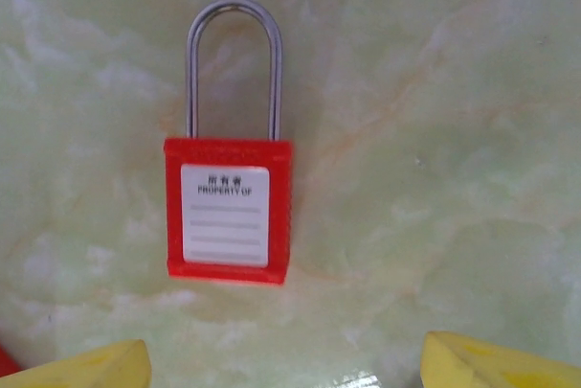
(1) When handing tools across in bottom-to-top image order, which of the shackle or the padlock passes over last?
Solution: the shackle
(2) If the photo were flipped upside down, which of the shackle or the padlock would end up nearer the bottom edge?
Solution: the shackle
